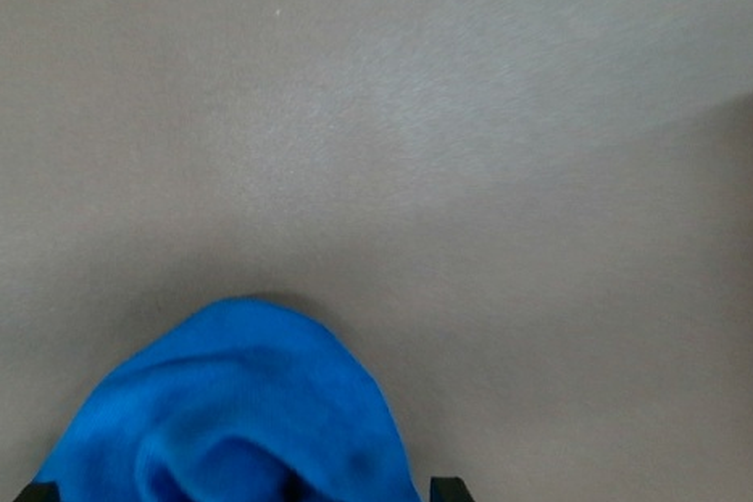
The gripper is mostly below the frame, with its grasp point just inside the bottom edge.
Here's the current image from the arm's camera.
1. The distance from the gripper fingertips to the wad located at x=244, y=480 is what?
0.3 cm
